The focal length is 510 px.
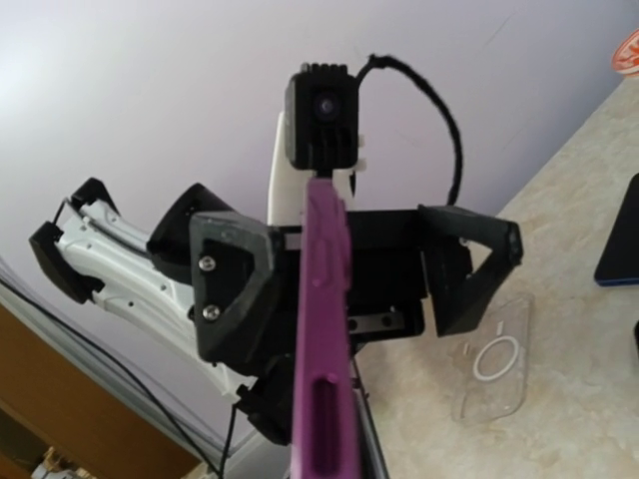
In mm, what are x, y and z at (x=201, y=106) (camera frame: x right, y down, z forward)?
(-156, -184, 681)

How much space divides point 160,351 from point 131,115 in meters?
0.36

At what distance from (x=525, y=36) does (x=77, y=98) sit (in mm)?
652

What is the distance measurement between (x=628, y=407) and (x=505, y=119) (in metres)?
0.50

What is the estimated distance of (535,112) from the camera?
28.46 inches

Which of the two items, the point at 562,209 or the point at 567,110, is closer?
the point at 562,209

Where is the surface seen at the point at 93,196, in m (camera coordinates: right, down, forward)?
(-0.218, -0.043, 0.477)

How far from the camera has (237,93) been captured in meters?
0.68

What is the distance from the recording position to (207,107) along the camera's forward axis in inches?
26.86

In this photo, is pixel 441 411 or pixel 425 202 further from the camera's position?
pixel 425 202

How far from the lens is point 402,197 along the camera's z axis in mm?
747

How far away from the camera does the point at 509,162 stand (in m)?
0.74

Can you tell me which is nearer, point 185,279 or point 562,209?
point 185,279

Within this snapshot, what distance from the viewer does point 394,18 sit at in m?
0.67

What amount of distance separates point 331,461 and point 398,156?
2.280 feet

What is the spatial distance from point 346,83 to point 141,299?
0.34 m

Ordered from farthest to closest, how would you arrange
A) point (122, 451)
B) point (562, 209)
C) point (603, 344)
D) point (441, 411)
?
point (122, 451) → point (562, 209) → point (441, 411) → point (603, 344)

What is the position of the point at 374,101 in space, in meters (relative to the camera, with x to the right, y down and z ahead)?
(0.085, -0.196, 0.703)

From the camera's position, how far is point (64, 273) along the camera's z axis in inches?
18.66

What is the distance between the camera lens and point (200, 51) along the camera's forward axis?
0.66 metres

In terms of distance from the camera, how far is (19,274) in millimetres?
726

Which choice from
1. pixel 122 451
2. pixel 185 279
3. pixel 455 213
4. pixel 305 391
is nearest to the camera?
pixel 305 391

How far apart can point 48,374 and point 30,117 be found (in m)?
1.10
